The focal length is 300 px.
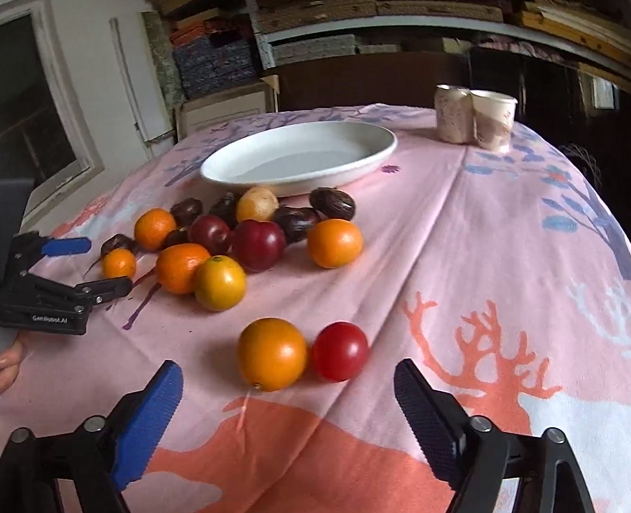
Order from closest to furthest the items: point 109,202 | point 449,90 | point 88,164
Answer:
point 449,90 < point 109,202 < point 88,164

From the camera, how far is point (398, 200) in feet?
0.930

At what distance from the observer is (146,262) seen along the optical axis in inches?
10.60

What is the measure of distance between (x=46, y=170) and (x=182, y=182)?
1.481 metres

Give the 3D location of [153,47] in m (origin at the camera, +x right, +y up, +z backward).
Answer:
(-0.870, 1.229, -1.191)

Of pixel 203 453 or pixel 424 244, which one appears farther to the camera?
pixel 424 244

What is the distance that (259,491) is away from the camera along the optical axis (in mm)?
97

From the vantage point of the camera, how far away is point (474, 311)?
16.1cm

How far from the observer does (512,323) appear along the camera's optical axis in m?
0.147

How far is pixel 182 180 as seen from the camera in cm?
45.0

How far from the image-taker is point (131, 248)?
29.1 centimetres

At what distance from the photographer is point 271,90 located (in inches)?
47.84

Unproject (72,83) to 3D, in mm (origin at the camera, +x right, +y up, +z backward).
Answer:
(-1108, 872, -867)

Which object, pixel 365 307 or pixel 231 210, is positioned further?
pixel 231 210

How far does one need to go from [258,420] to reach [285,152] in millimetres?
394

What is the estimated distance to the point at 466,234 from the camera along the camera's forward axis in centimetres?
22.2

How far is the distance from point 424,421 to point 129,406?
0.299ft

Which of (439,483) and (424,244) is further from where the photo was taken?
(424,244)

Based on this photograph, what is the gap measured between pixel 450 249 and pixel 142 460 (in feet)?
0.733

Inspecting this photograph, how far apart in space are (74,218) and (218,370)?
0.500 metres

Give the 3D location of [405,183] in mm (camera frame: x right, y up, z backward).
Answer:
(100, 81, -310)

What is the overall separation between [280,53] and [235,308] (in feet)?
4.660

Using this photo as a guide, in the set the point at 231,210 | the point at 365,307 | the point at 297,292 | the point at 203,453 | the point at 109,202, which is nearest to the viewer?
the point at 203,453
